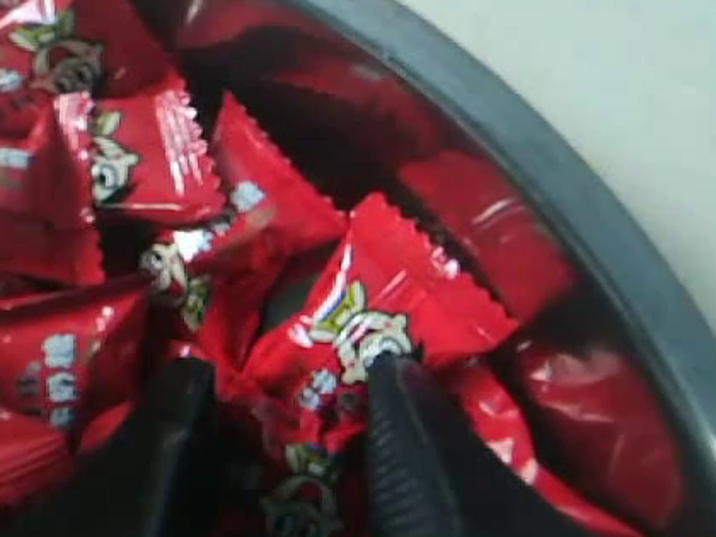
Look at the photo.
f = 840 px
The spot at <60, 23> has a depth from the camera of 12.1 cm.
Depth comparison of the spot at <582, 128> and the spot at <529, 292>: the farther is the spot at <582, 128>.
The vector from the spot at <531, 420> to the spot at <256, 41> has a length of 6.7 cm.
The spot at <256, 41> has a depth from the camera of 12.3 cm.
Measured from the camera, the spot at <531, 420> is 11.9 cm away.
